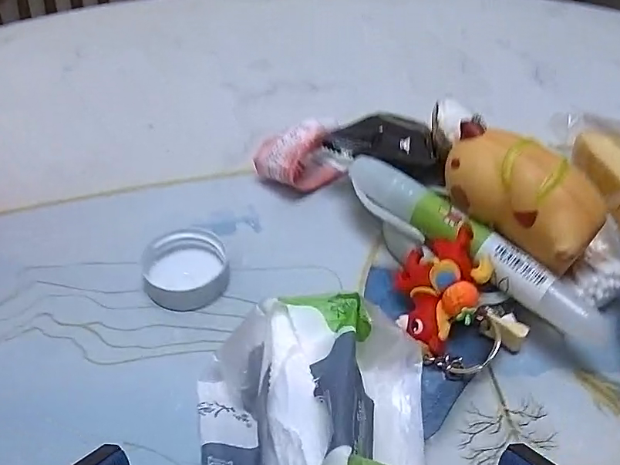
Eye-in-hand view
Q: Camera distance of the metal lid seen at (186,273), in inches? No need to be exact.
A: 10 in
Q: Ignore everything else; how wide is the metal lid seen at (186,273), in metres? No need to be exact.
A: 0.04 m
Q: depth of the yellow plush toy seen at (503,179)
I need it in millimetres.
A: 224 mm
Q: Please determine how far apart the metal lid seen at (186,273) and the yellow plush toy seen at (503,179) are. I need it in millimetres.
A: 146 mm
